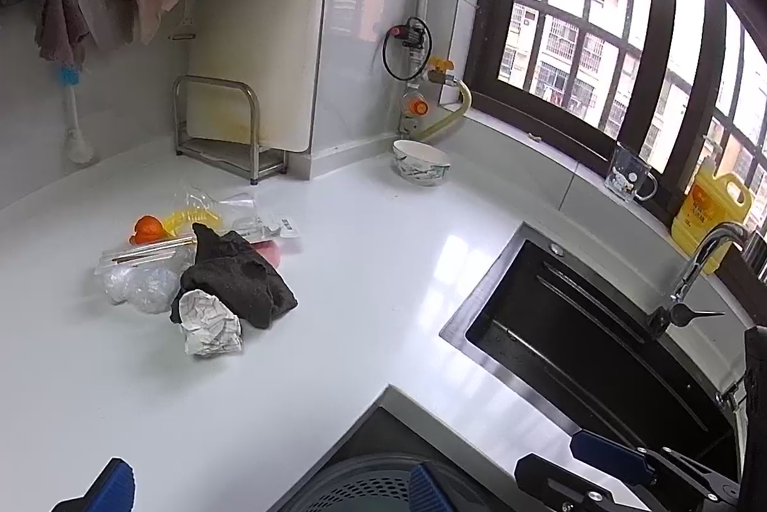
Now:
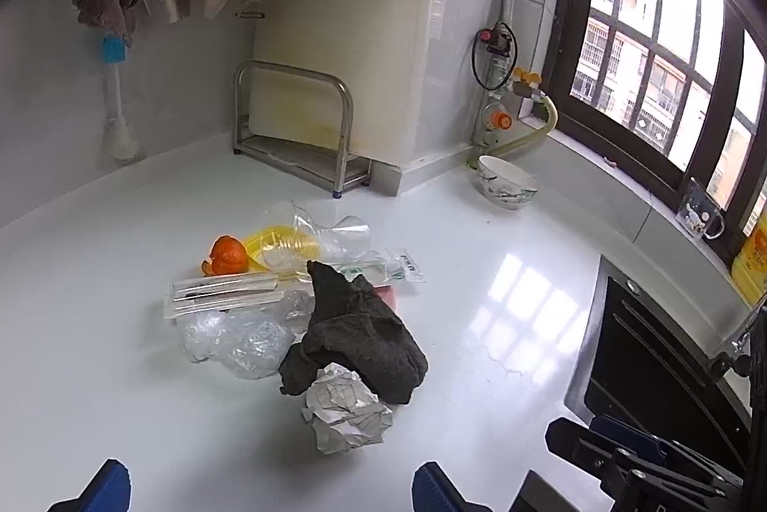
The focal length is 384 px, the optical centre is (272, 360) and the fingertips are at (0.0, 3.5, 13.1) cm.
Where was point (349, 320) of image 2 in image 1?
[216, 262]
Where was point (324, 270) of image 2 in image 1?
[200, 228]
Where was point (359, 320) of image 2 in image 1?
[225, 261]
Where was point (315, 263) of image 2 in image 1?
[196, 224]
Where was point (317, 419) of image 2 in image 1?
[185, 330]
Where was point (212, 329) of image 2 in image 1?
[123, 277]
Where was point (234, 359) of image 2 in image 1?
[137, 298]
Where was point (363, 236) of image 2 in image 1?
[248, 206]
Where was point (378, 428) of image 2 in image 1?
[226, 332]
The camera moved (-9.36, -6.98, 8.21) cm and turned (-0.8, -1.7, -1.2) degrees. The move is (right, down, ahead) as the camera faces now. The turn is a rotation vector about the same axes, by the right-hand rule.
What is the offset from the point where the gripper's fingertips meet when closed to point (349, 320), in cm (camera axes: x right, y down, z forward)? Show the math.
Match in image 1: (216, 262)
Lens distortion: small
Without the rotation = (216, 262) rotated by (0.8, 1.7, 1.2) degrees = (230, 256)
Parallax in x = 230 - 349 = -119 px
Pixels from centre = 230 - 272 = -42 px
Depth = (focal length * move right - pixels from centre * move ahead) / parallax = (384 * (-9.36) - (-42) * 8.21) / (-119) = (-3594.24 - (-344.82)) / (-119) = -3249.42 / (-119) = 27.3 cm
Right of the camera ≈ 5.6 cm
Down from the camera ≈ -2.8 cm
From the fingertips = (right, down, depth) - fingertips = (5.6, -2.8, 27.3) - (0.0, 3.5, 13.1) = (5.6, -6.3, 14.2) cm
Between the fingers? no
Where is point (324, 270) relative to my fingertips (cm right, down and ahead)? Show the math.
Match in image 1: (200, 228)
Lens distortion: small
Without the rotation = (200, 228) rotated by (0.8, 1.7, 1.2) degrees = (214, 221)
Parallax in x = 214 - 324 = -110 px
Pixels from centre = 214 - 272 = -58 px
Depth = (focal length * move right - pixels from centre * move ahead) / parallax = (384 * (-9.36) - (-58) * 8.21) / (-110) = (-3594.24 - (-476.18)) / (-110) = -3118.06 / (-110) = 28.3 cm
Right of the camera = (x - centre x) * depth / focal length = (324 - 272) * 28.3 / 384 = 3.8 cm
Down from the camera = (y - centre y) * depth / focal length = (270 - 360) * 28.3 / 384 = -6.6 cm
From the fingertips = (right, down, depth) - fingertips = (3.8, -6.6, 28.3) - (0.0, 3.5, 13.1) = (3.8, -10.1, 15.2) cm
Between the fingers? no
